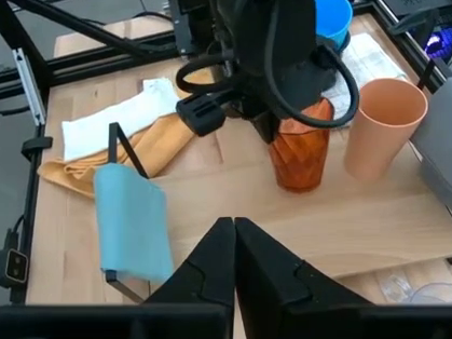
The gripper must shift which way to line up with the amber cup @ (300,151), left or right?
right
Estimate how much forward motion is left before the fingertips draw level with the orange cup @ (383,125). Give it in centimetres. Number only.
29
How far must I push the gripper forward so the fingertips line up with the amber cup @ (300,151)? Give it in centimetres. Number only.
30
Which way, and how far, should the hand shift sideways to be centered on the orange cup @ (383,125)? Give it in centimetres.
right: 19
